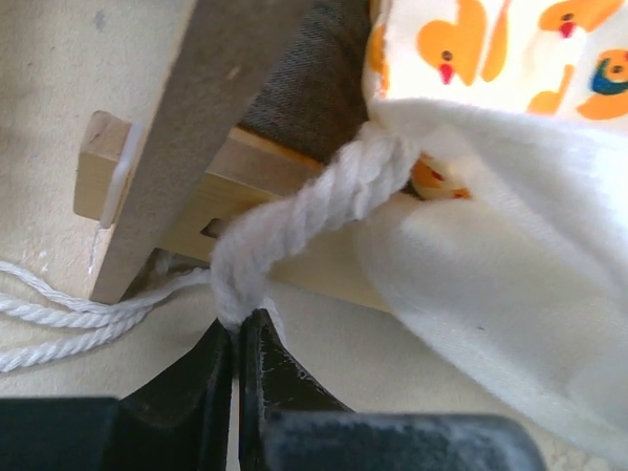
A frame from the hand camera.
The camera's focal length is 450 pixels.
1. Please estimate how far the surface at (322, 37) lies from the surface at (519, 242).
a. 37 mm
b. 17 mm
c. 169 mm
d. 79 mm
d. 79 mm
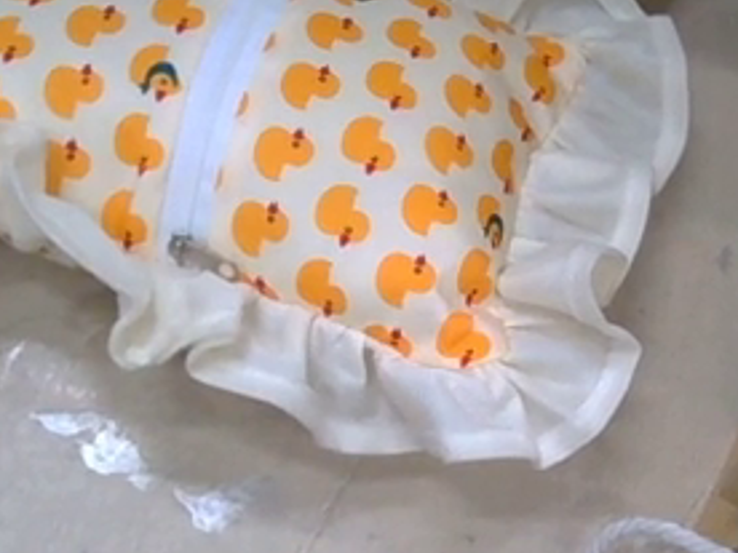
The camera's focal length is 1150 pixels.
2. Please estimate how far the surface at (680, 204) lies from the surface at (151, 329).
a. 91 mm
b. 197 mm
b. 197 mm
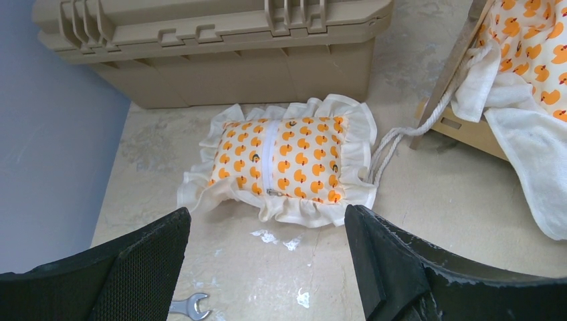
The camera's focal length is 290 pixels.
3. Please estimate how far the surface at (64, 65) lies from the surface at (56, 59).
14 mm
